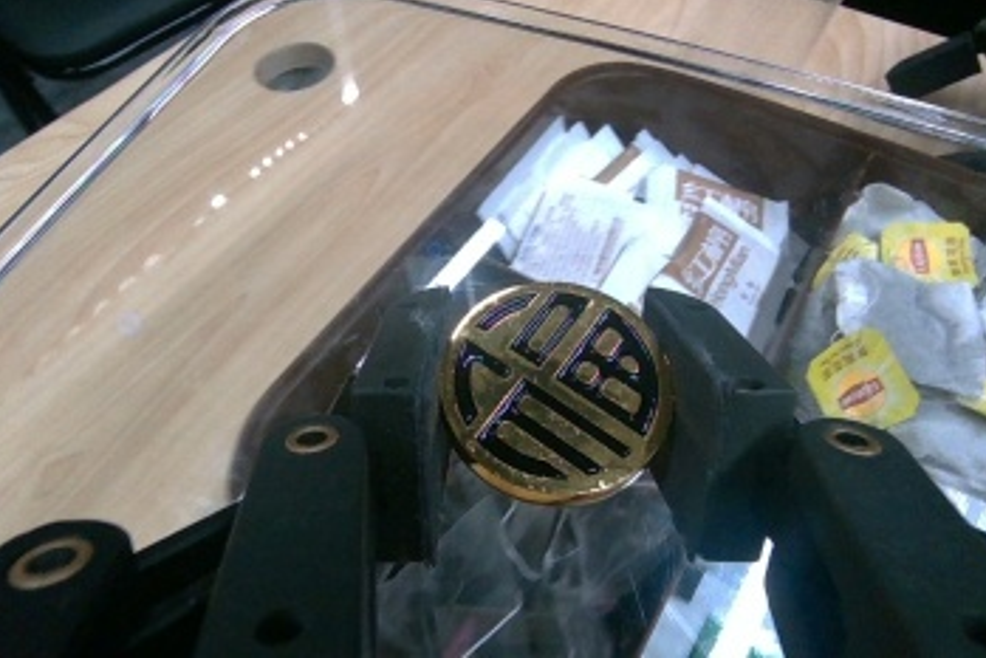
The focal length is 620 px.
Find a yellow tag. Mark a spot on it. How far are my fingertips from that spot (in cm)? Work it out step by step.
Where the fingertips would meet: at (541, 360), depth ≈ 11.4 cm
Yellow tag: at (857, 377), depth ≈ 19.6 cm
Ahead = object depth − fingertip depth = 19.6 − 11.4 = 8.2 cm
Right of the fingertips ≈ 10.9 cm
Down from the fingertips ≈ 1.1 cm
Straight-line distance = √(ahead² + right² + down²) = √(8.2² + 10.9² + 1.1²) = 13.7 cm
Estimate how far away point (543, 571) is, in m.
0.175
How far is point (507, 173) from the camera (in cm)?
25.5
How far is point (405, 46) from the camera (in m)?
0.388
